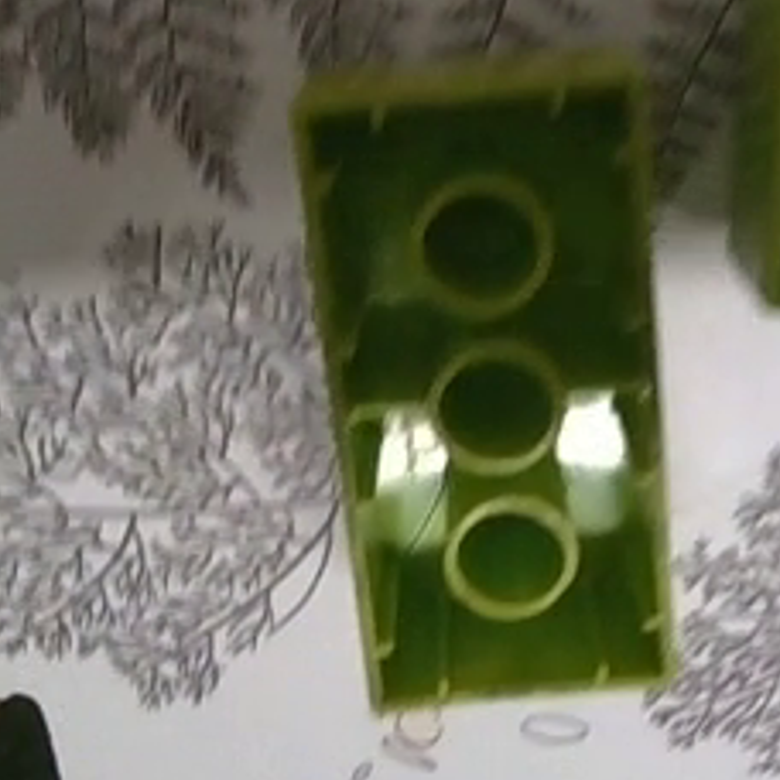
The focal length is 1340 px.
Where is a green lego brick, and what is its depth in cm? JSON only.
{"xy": [473, 196], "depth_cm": 12.4}
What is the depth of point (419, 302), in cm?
12.7
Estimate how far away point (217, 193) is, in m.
0.143
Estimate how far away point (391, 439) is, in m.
0.133
